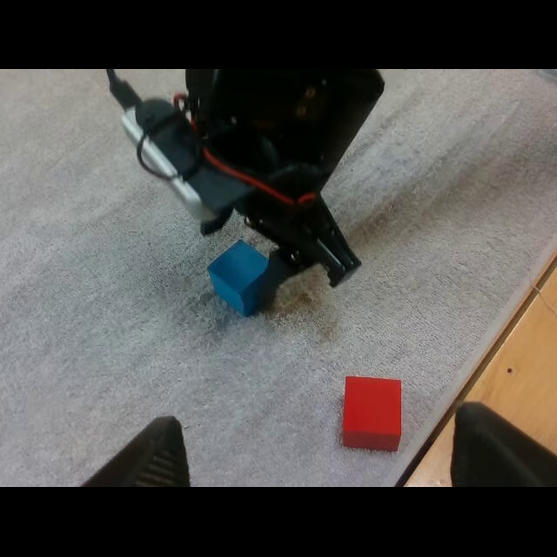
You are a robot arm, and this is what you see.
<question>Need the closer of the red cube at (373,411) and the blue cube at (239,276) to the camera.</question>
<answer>It looks like the red cube is nearer.</answer>
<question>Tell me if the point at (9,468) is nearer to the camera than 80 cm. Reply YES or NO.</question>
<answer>YES</answer>
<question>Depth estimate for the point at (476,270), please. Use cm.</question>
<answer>Estimated at 45.5 cm.</answer>
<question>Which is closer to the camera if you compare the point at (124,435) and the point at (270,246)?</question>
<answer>The point at (124,435) is closer.</answer>
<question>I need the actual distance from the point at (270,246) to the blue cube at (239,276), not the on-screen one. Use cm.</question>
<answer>Roughly 7.7 cm in a straight line.</answer>
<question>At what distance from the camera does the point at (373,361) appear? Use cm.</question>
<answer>41.8 cm from the camera.</answer>
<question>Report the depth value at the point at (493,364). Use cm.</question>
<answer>That's 40.8 cm.</answer>
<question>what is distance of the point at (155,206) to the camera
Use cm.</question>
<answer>The camera is 52.3 cm from the point at (155,206).</answer>
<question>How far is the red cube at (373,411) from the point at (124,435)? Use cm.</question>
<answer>Somewhere around 19.3 cm.</answer>
